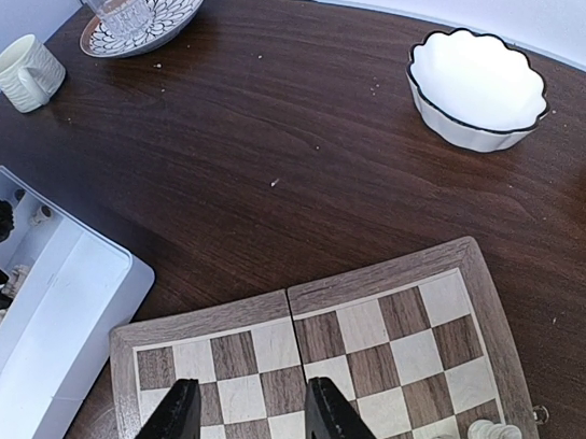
The remaining forward travel before the fingers are even with the square checked wooden chessboard at (407, 333) is 9.7 centimeters.
To line the gripper up with the square checked wooden chessboard at (407, 333), it needs to move 10.2 centimeters right.
Measured from the fingertips, the white two-compartment tray at (86, 285) is 26.7 centimeters away.
